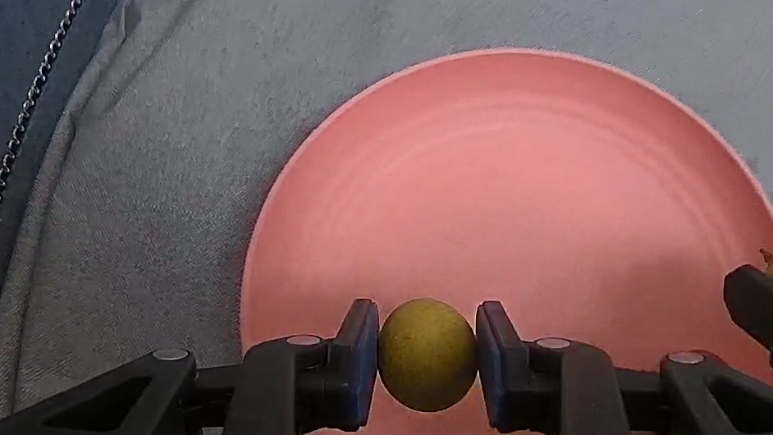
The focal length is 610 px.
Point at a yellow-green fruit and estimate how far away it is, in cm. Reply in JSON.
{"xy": [427, 366], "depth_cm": 12.4}
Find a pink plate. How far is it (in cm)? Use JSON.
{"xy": [511, 177], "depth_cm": 23.2}
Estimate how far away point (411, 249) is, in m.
0.217
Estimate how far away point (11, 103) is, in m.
0.197
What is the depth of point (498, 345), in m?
0.113
